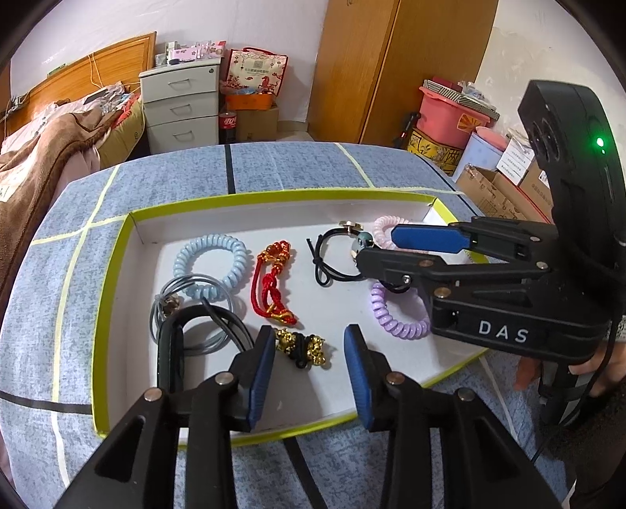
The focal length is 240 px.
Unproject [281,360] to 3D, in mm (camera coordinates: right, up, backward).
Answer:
(-17, -59, -126)

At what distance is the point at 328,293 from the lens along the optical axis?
6.34 inches

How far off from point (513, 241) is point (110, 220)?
0.320 metres

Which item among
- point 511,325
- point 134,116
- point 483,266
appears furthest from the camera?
point 134,116

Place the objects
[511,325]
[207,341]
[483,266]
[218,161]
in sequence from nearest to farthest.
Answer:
[511,325]
[483,266]
[207,341]
[218,161]

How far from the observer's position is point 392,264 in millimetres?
126

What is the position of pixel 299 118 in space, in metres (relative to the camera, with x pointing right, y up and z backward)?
(-0.093, 1.010, -1.600)

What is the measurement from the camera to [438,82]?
73.8 centimetres

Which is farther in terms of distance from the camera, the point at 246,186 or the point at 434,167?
the point at 434,167

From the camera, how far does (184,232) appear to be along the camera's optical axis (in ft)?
0.550

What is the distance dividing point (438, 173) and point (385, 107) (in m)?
0.732

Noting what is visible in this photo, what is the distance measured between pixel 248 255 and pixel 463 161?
3.387 feet

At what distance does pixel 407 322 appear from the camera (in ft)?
0.511

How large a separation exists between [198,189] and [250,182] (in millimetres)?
54

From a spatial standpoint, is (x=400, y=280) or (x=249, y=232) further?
(x=249, y=232)

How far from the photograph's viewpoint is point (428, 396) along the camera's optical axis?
0.219ft

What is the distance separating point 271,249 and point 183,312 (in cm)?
7.6

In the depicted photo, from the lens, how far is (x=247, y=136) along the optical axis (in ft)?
4.529

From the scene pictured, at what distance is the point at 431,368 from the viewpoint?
135 millimetres

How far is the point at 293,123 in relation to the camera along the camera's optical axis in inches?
62.89

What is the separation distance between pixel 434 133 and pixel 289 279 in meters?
1.014

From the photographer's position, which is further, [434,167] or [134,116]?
[134,116]

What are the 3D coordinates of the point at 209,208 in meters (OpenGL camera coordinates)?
(-0.076, 0.034, -0.165)
